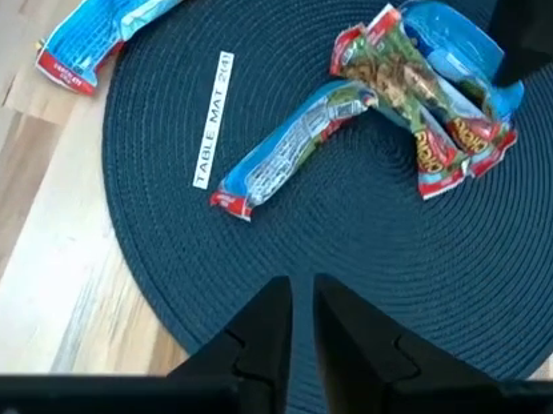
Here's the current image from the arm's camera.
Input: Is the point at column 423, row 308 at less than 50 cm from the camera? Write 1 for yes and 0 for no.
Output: 1
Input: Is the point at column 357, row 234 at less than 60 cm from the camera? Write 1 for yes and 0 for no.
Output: 1
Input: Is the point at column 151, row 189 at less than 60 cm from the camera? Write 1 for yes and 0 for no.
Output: 1
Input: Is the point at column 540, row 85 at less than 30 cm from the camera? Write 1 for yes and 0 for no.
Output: 0
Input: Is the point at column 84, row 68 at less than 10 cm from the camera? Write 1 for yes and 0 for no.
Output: 0
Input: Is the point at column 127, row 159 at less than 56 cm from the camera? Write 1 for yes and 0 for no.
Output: 1
